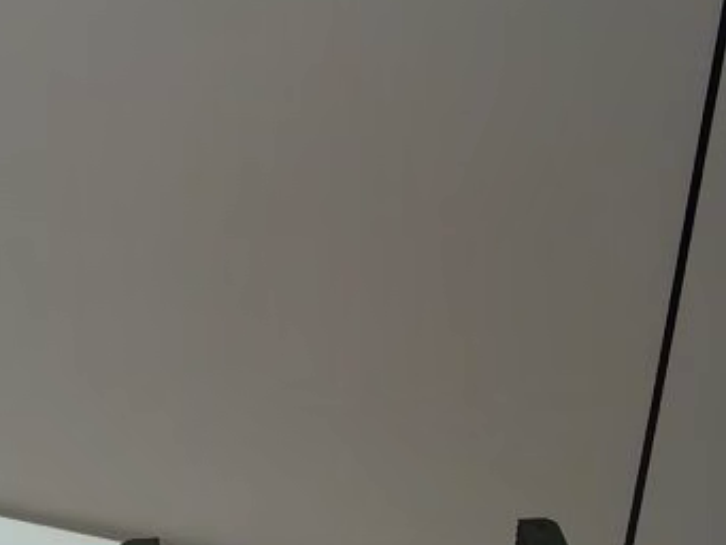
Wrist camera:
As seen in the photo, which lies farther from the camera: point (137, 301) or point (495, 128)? point (137, 301)
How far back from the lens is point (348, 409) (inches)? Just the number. 16.9
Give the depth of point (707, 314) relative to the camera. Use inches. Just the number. 14.3
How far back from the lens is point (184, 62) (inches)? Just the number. 15.4
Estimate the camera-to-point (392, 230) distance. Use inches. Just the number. 15.4
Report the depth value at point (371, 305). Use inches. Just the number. 16.0
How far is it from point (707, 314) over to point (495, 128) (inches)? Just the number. 4.7
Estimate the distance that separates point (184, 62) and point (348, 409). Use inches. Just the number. 7.4
